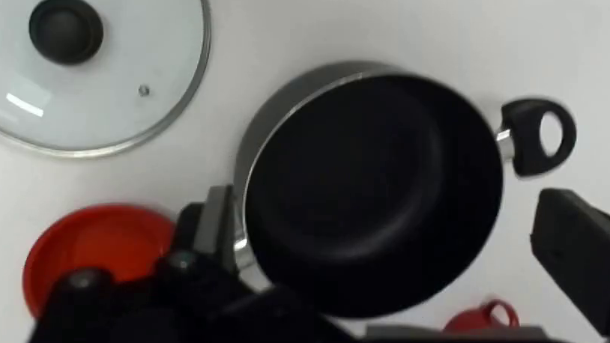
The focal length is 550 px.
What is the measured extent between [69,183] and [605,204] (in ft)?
2.014

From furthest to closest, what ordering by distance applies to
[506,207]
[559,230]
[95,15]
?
[506,207] > [95,15] > [559,230]

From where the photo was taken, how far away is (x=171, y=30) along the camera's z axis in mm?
500

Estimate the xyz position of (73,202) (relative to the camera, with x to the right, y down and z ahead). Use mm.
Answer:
(-230, 31, 539)

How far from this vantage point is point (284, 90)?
0.532 m

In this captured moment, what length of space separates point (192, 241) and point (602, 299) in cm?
9.8

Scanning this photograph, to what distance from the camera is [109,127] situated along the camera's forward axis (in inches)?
20.38

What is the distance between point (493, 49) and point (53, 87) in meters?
0.441

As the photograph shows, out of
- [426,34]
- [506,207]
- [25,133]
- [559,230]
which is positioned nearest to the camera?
[559,230]

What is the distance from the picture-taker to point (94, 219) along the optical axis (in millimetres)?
528

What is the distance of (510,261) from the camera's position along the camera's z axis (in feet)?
2.245

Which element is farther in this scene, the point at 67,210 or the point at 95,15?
the point at 67,210

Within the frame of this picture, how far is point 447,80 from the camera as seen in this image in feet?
1.914

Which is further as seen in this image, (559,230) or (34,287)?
(34,287)

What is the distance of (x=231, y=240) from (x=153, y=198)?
440 mm

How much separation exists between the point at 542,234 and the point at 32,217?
50.4 centimetres

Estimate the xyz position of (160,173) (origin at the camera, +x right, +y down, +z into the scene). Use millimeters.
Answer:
(-145, 2, 548)

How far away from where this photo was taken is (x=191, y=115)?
53.5 cm

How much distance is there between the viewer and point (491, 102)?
1.980ft

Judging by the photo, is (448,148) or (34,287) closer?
(34,287)

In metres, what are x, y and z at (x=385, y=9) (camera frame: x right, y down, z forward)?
(0.079, -0.161, 0.541)

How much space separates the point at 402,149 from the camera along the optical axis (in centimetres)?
58.1

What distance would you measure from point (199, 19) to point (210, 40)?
0.073 ft
